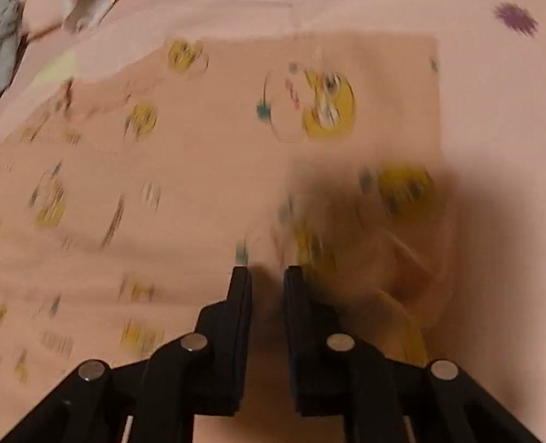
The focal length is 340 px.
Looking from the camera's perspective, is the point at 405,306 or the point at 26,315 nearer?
the point at 405,306

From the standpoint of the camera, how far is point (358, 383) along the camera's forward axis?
67mm

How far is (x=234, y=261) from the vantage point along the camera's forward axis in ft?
0.47

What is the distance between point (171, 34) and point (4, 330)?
0.844ft

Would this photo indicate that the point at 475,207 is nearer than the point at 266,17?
Yes

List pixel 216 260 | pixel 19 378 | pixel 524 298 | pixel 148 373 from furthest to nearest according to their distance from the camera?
pixel 19 378 > pixel 216 260 > pixel 524 298 > pixel 148 373

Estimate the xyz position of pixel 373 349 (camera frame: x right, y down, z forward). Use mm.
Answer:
(25, 32, 77)

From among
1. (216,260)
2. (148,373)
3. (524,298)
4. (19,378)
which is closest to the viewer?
(148,373)

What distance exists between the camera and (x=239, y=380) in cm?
7.4

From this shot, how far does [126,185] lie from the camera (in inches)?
7.01

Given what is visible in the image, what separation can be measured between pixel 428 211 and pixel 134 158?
15.7 cm

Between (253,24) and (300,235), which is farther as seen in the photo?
(253,24)

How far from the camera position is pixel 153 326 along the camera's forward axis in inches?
5.73

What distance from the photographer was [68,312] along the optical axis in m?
0.17

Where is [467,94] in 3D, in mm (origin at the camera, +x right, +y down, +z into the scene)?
(88, -55, 124)

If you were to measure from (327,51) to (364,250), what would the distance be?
10.3cm

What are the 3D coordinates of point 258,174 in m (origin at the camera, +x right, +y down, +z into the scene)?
(-0.006, -0.021, 0.149)

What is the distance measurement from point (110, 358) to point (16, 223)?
0.515 ft

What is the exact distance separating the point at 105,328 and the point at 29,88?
10.76 inches

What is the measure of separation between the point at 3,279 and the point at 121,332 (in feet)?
0.50

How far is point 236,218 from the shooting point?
14.7 cm

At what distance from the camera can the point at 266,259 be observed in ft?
0.45

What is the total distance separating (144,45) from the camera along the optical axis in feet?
0.69
